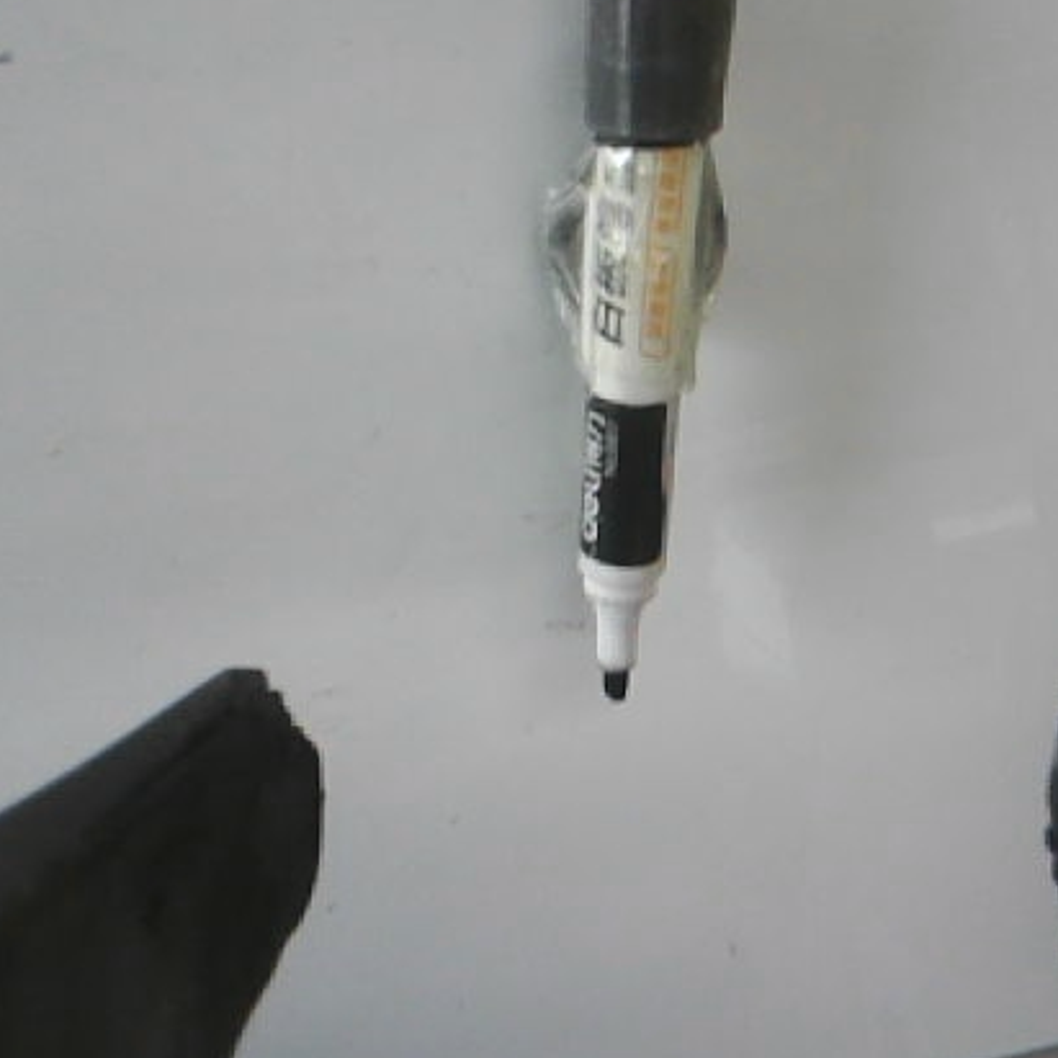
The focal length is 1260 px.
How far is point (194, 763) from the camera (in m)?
0.09
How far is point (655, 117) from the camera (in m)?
0.18
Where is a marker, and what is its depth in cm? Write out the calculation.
Pixel: (649, 238)
Edges: (573, 300), (704, 312)
Size in the image = √((704 - 573)² + (312 - 300)²) = 132 px
Physical size ≈ 2.1 cm
Distance = focal length × physical size / size in the image = 1260 × 2.1 / 132 = 20.0 cm
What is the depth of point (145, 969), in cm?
8.5
